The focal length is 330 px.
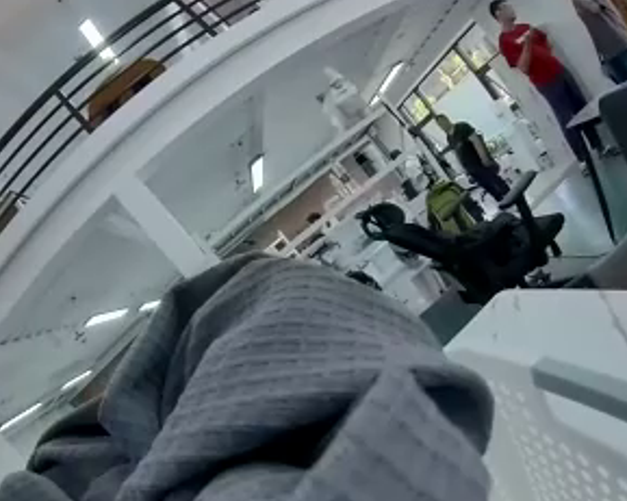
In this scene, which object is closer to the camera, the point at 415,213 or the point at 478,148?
the point at 415,213

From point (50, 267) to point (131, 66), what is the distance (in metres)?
2.01

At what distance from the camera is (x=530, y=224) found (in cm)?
143.0

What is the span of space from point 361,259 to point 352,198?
49.8cm

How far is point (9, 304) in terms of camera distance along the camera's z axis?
217.4 cm

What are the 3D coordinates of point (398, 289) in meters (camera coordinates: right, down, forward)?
(0.782, 0.339, 3.005)

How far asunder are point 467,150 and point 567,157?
1495 mm

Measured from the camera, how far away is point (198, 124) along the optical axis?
2.63 meters

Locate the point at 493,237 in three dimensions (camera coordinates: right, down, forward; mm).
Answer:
(869, -95, 1545)

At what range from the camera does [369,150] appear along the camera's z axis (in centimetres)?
285.7

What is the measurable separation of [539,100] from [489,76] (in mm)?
1206

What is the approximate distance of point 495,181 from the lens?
14.821 feet

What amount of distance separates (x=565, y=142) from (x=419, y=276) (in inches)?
131.18

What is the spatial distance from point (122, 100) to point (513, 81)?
16.588ft

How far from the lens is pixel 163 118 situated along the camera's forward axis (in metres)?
2.52

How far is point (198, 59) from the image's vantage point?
8.307 feet

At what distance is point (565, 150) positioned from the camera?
13.935 ft

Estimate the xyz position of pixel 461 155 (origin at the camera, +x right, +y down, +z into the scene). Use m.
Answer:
(2.035, -1.390, 4.574)

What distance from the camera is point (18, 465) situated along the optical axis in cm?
275.0
